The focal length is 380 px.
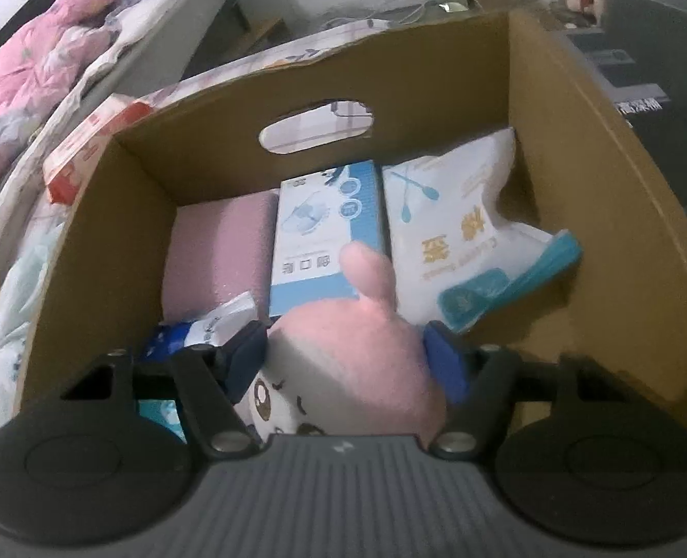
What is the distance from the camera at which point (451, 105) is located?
0.189 m

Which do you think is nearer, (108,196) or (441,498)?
(441,498)

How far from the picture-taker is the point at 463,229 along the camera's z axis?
0.174m

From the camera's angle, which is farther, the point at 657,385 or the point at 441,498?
the point at 657,385

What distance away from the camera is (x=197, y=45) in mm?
1189

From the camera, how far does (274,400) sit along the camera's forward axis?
118 mm

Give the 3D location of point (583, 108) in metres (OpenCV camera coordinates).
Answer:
(0.086, -0.059, 0.106)

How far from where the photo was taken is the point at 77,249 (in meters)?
0.185

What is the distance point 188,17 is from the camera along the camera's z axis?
43.55 inches

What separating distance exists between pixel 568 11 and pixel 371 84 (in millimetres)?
1209

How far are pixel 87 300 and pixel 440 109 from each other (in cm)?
23.0

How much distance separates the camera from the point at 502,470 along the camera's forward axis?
0.052 meters

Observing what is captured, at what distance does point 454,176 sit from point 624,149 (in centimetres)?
10.6

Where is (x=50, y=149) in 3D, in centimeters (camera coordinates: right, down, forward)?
(-53.9, -22.3, 51.6)

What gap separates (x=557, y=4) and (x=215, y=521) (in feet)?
4.566

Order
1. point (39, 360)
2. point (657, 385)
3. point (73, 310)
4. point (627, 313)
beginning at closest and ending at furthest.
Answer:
point (657, 385)
point (627, 313)
point (39, 360)
point (73, 310)

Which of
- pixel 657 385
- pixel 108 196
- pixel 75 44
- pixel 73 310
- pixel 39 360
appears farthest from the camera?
pixel 75 44

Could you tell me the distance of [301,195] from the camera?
244 millimetres

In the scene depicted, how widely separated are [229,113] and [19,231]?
0.492 meters

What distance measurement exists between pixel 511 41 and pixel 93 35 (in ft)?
3.763

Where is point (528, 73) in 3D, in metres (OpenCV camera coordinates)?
(0.088, -0.095, 0.145)

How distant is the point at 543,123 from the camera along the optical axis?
0.148m

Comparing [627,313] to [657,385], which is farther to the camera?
[627,313]
